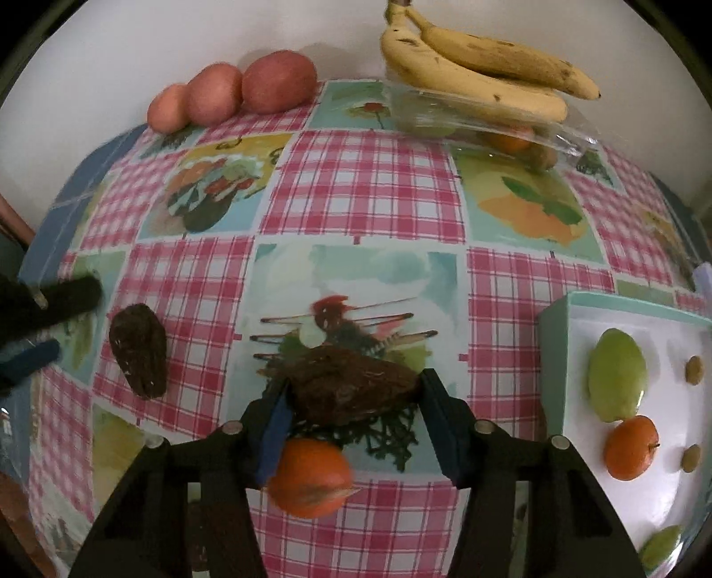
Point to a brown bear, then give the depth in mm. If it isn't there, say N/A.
N/A
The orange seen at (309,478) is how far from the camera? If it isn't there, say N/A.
approx. 90 millimeters
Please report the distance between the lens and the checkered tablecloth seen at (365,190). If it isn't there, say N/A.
approx. 160 millimeters
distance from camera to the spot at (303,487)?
approx. 88 millimeters
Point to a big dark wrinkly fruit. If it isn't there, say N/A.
(351,387)
